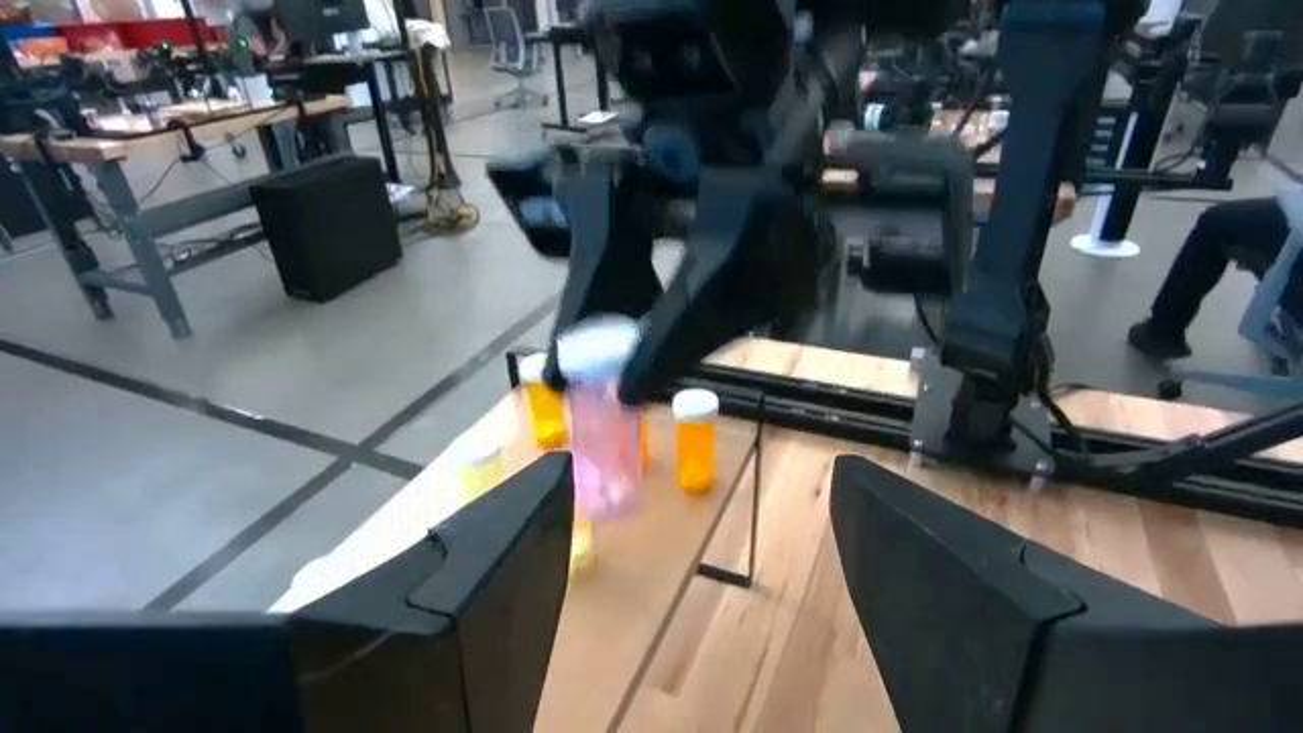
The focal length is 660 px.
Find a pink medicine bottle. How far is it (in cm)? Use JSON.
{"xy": [595, 345], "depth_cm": 18.7}
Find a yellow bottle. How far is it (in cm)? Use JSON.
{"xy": [695, 406], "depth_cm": 38.3}
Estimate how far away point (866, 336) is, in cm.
240.2
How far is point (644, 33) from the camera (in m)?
0.211
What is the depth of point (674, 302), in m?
0.192
